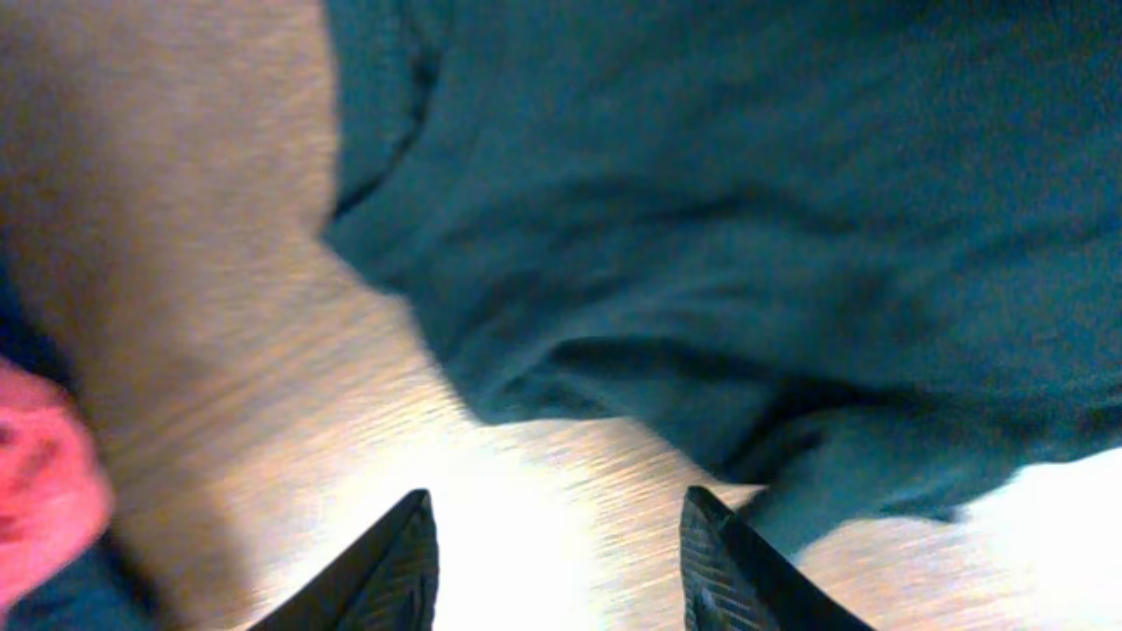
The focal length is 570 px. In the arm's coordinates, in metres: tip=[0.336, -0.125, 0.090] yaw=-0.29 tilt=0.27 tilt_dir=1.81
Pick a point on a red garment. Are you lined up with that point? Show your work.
Red garment: pixel (56, 498)
Spot straight below the gripper: (601, 354)
Offset right in the picture ≈ -0.181 m
Offset up in the picture ≈ -0.052 m
Picture right, in the arm's axes = (cos(yaw), sin(yaw)) = (cos(-0.29), sin(-0.29)) = (0.958, -0.286)
Picture up, in the arm's axes = (-sin(yaw), cos(yaw)) = (0.286, 0.958)
Move = offset right * picture right + offset up * picture up = -0.181 * (0.958, -0.286) + (-0.052) * (0.286, 0.958) = (-0.188, 0.002) m
New position = tip + move = (0.336, -0.125) + (-0.188, 0.002) = (0.148, -0.123) m
Distance to move = sqrt((-0.188)^2 + 0.002^2) = 0.188 m
Lined up (within 0.02 m)? 0.188 >= 0.02, so no
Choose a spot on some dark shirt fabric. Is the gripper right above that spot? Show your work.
Dark shirt fabric: pixel (733, 219)
Spot straight below the gripper: (601, 354)
Offset right in the picture ≈ 0.040 m
Offset up in the picture ≈ 0.045 m
Picture right, in the arm's axes = (cos(yaw), sin(yaw)) = (cos(-0.29), sin(-0.29)) = (0.958, -0.286)
Picture up, in the arm's axes = (-sin(yaw), cos(yaw)) = (0.286, 0.958)
Move = offset right * picture right + offset up * picture up = 0.040 * (0.958, -0.286) + 0.045 * (0.286, 0.958) = (0.051, 0.032) m
New position = tip + move = (0.336, -0.125) + (0.051, 0.032) = (0.387, -0.093) m
Distance to move = sqrt(0.051^2 + 0.032^2) = 0.060 m
Lined up (within 0.02 m)? 0.060 >= 0.02, so no
